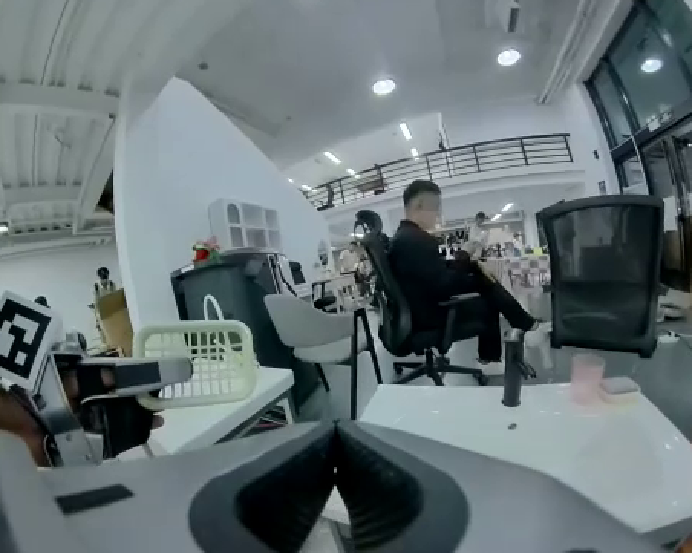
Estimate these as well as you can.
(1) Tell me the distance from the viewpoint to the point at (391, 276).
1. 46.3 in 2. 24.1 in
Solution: 1.
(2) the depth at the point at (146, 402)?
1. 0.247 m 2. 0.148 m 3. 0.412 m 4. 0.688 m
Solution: 2.
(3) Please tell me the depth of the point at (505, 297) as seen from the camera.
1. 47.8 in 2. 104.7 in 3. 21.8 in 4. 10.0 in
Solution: 1.
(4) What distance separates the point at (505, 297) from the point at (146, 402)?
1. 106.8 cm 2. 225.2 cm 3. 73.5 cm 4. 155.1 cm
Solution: 4.
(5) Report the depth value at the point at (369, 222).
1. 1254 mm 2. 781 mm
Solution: 1.
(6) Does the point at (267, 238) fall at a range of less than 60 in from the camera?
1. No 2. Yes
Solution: 1.
